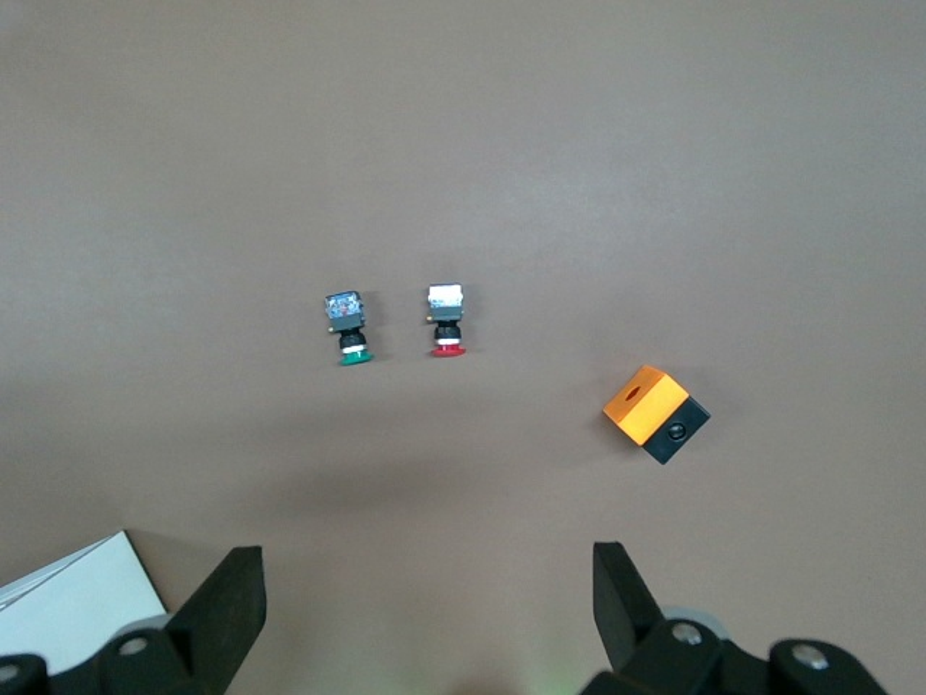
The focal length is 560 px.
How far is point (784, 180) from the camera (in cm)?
60.7
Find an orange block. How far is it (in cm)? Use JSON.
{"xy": [651, 397], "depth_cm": 56.3}
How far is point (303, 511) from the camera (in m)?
0.668
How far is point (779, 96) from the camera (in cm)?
59.6
